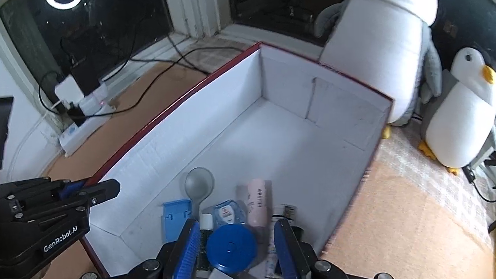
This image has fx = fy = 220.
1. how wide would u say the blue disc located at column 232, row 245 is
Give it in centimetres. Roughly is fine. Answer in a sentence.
The real-world width of the blue disc located at column 232, row 245 is close to 5 centimetres.
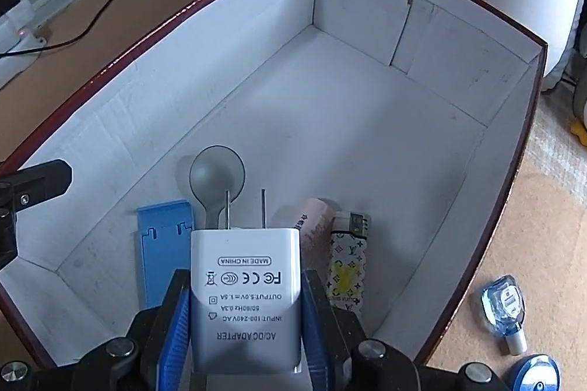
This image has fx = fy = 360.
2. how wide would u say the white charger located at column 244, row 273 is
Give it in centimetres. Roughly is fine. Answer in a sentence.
The real-world width of the white charger located at column 244, row 273 is close to 3 centimetres.
